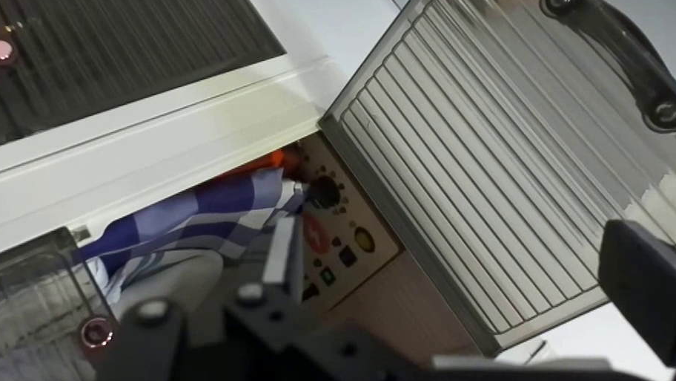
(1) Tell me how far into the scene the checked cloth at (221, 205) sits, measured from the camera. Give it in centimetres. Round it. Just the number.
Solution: 41
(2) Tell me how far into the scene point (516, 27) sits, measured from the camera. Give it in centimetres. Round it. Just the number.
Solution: 29
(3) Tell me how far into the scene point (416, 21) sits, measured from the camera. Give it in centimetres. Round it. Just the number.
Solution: 33
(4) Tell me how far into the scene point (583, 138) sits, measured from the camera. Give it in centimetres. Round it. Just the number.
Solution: 29
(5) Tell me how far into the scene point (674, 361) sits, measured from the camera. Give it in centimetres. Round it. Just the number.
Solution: 13
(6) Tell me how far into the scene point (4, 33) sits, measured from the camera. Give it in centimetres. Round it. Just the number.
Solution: 36
